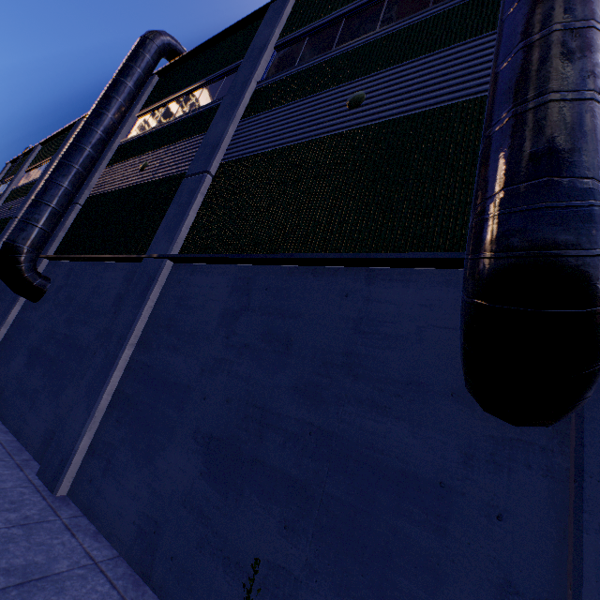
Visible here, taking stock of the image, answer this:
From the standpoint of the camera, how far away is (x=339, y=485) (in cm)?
338

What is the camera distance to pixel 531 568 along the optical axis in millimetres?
2441

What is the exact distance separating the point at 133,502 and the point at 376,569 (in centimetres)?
387

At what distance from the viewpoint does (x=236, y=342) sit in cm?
503

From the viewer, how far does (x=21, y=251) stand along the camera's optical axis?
31.7ft

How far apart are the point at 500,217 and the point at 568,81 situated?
1.26m

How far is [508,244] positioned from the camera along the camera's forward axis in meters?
2.16

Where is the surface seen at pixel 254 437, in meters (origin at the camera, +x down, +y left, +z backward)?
(1.90, 0.63, -4.15)

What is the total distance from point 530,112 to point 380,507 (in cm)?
386

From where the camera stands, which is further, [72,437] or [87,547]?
[72,437]

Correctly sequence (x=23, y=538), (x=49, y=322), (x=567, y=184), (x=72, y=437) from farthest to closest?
(x=49, y=322)
(x=72, y=437)
(x=23, y=538)
(x=567, y=184)

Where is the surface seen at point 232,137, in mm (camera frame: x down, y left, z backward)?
(-4397, 1812, -8109)

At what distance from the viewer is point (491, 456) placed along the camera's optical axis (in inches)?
112

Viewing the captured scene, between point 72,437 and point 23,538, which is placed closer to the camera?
point 23,538

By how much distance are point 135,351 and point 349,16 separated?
9868mm

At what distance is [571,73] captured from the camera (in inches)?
93.2

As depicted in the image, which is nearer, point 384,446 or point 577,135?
point 577,135

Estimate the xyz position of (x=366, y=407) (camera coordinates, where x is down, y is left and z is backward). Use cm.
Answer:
(128, -79, -358)

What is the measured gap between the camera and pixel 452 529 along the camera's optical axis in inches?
109

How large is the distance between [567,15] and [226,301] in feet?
17.5

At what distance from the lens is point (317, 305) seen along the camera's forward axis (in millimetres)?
4527

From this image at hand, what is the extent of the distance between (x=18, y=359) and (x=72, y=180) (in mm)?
6258

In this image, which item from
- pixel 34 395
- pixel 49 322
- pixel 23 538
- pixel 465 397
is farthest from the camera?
pixel 49 322
